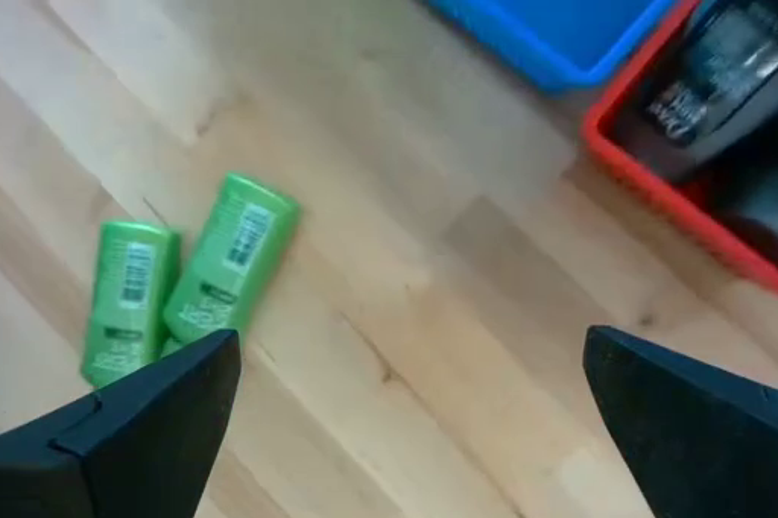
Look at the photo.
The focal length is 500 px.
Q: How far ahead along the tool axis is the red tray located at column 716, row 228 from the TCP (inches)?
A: Only counting the approach direction, the red tray located at column 716, row 228 is forward of the fingertip plane by 2.5 inches.
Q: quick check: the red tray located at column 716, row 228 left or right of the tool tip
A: Relative to my fingers, the red tray located at column 716, row 228 is on my right.
